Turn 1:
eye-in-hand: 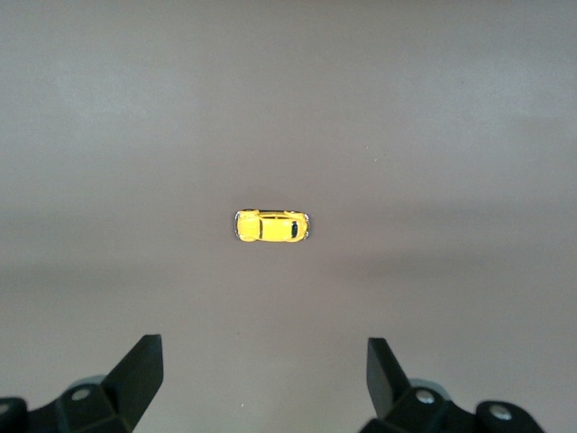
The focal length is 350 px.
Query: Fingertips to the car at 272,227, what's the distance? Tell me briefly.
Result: My estimate: 350 mm.
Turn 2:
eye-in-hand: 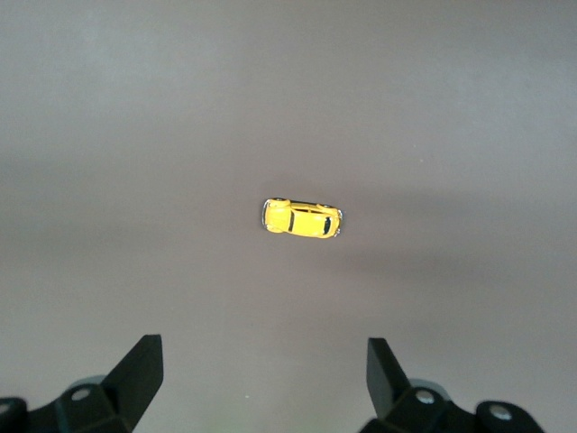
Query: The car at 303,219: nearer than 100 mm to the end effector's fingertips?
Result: no
